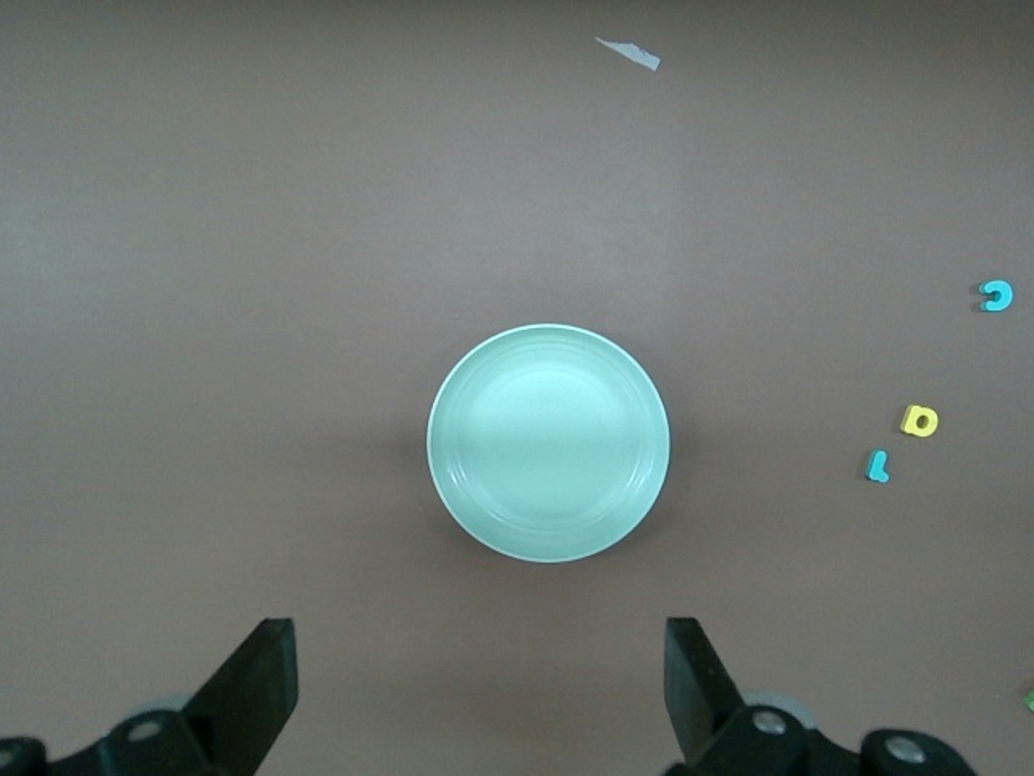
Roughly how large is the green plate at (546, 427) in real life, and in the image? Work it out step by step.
Real size ≈ 19.6 cm
Edge pixels: (427, 443), (668, 443)
Apparent size = 668 - 427 = 241 px
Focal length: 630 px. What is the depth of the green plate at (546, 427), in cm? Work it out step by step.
Distance from the camera = focal length · real size / apparent size = 630 · 19.6 / 241 = 51.2 cm
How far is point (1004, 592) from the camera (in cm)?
53.3
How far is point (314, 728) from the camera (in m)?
0.576
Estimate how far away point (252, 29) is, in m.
0.506
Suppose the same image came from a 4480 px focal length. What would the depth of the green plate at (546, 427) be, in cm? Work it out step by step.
Distance from the camera = focal length · real size / apparent size = 4480 · 19.6 / 241 = 364.3 cm
